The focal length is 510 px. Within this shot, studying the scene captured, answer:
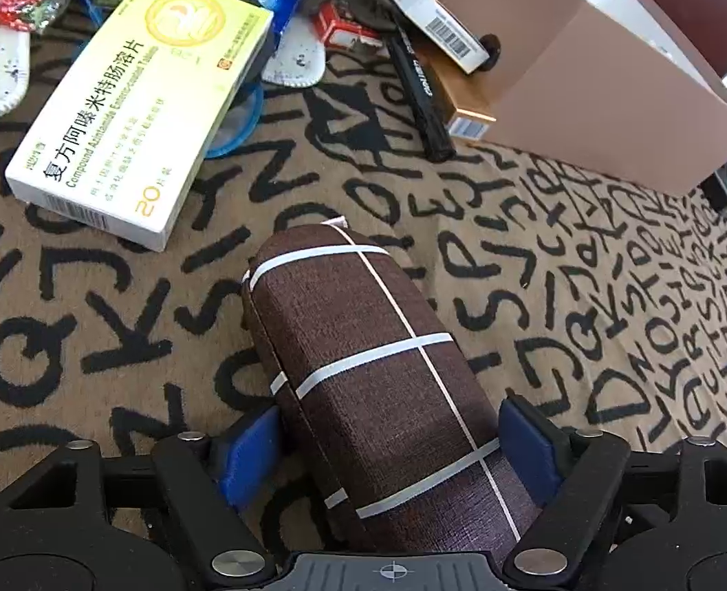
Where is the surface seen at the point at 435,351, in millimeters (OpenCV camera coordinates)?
(21, 16, 146)

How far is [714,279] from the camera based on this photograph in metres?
0.38

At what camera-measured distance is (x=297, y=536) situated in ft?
0.46

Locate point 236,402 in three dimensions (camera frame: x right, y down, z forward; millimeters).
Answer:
(-40, 34, 157)

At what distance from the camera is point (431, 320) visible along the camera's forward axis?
154mm

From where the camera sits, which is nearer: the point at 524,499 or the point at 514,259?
the point at 524,499

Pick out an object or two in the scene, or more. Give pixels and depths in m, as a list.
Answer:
- white-yellow medicine box (142, 112): 0.166 m
- tan open box (575, 50): 0.249 m
- black marker (417, 92): 0.271 m

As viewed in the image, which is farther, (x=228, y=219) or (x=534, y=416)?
(x=228, y=219)

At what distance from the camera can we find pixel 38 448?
0.12 metres

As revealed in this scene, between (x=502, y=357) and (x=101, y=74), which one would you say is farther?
(x=502, y=357)

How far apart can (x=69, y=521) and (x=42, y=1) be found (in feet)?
0.71

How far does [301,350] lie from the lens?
13.6cm

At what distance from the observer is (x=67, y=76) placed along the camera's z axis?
0.519 ft

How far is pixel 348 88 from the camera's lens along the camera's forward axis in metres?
0.28

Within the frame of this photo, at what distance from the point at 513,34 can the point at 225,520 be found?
0.966 feet

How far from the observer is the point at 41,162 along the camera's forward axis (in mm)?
147

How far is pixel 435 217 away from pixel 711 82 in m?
0.39

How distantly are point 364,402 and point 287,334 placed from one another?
2.8 centimetres
